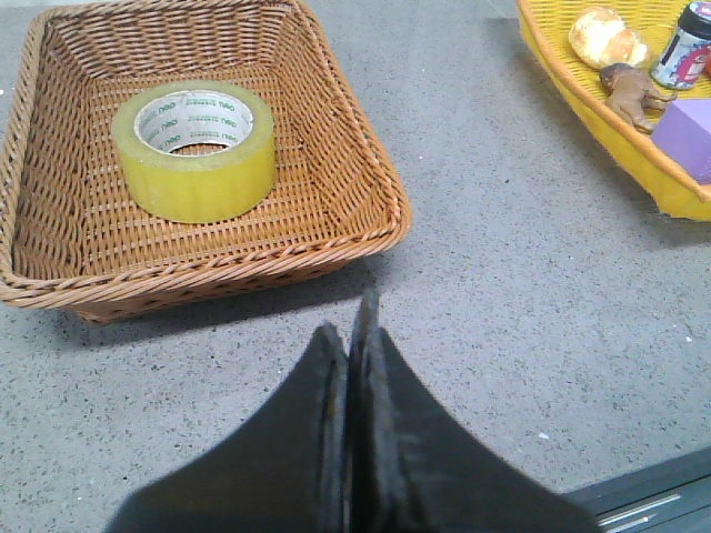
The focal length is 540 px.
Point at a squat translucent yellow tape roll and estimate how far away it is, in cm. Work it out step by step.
Pixel: (211, 188)
Edges: (120, 160), (273, 143)
Span in the image = √((273 − 120)² + (160 − 143)²) = 154 px
Real span ≈ 10.2 cm
Depth = focal length × real span / span in the image = 540 × 10.2 / 154 = 35.8 cm
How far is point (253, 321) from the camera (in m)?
0.354
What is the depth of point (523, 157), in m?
0.501
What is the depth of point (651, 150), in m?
0.397
